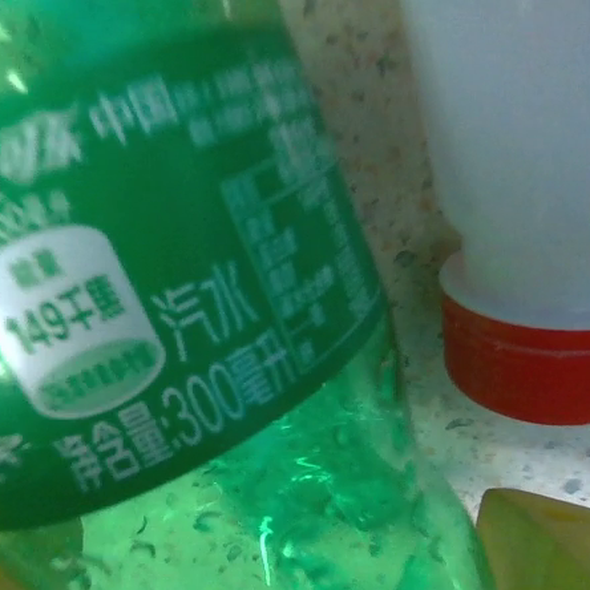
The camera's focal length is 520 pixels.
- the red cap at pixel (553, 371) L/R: Right.
